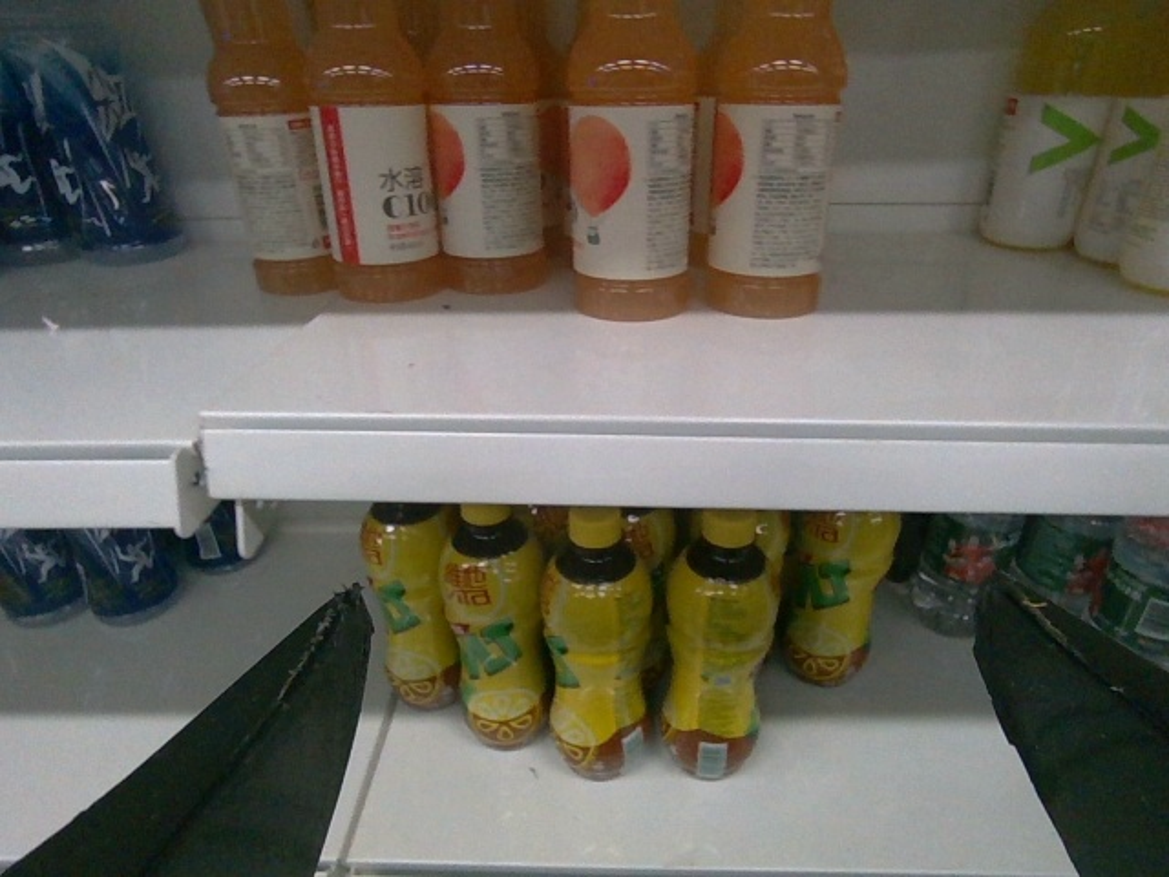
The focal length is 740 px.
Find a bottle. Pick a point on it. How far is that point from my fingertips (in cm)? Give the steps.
Where the fingertips would meet: pixel (663, 622), depth ≈ 10.0 cm
Bottle: pixel (631, 59), depth ≈ 34.0 cm
Forward = object depth - fingertip depth = 34.0 - 10.0 = 24.0 cm
Right of the fingertips ≈ 0.6 cm
Down from the fingertips ≈ -20.9 cm
Straight-line distance = √(forward² + right² + down²) = √(24.0² + 0.6² + (-20.9)²) = 31.8 cm
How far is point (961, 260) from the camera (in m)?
0.50
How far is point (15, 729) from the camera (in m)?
0.54
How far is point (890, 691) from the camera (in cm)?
56.0
